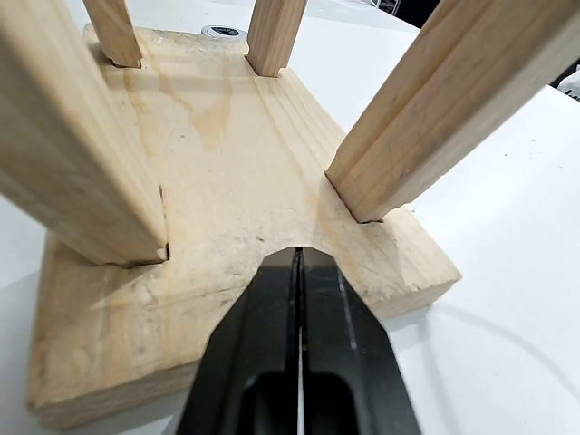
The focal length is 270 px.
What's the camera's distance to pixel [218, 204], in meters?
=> 0.117m.
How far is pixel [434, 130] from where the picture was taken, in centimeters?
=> 9.6cm.
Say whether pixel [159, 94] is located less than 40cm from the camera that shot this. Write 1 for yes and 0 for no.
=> 1
